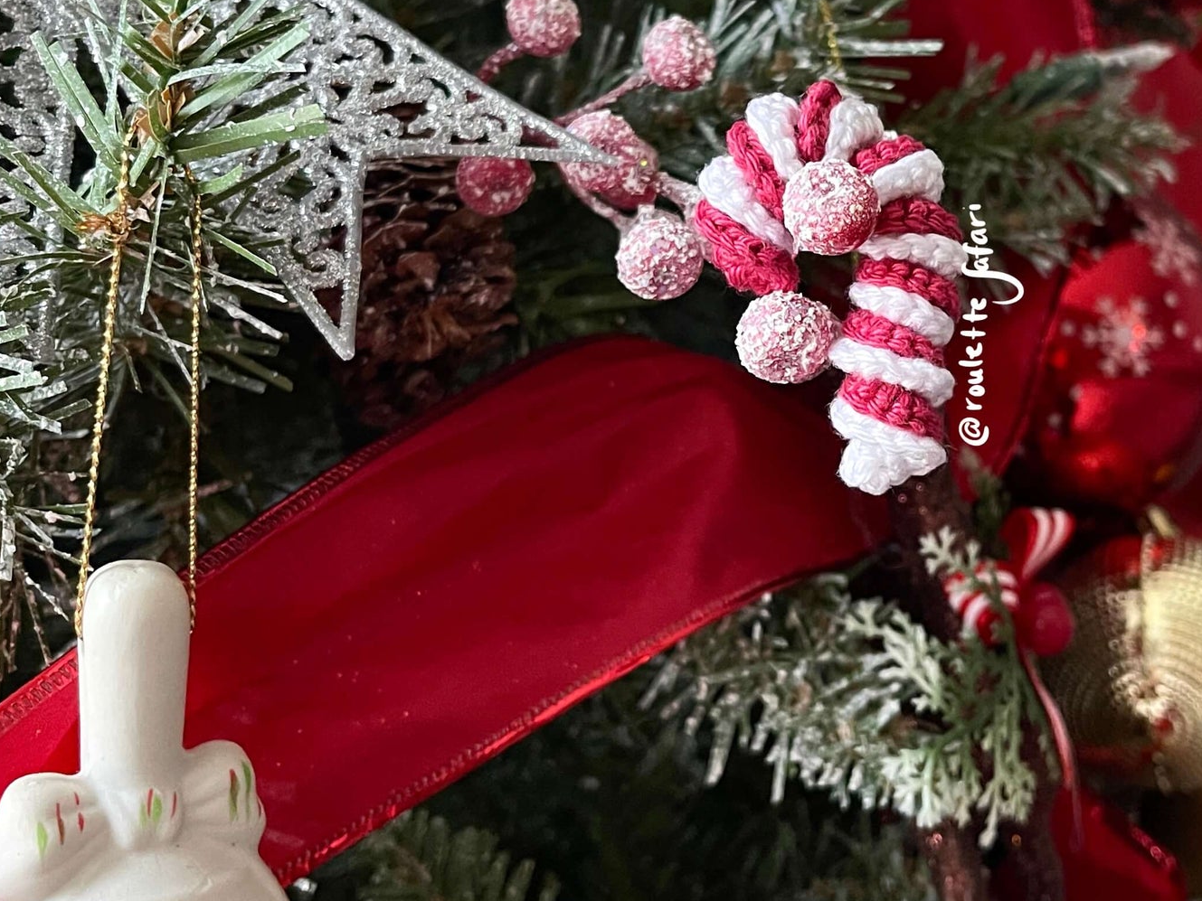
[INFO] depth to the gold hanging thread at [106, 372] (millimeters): 339
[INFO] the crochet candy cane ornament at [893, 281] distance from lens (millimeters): 342
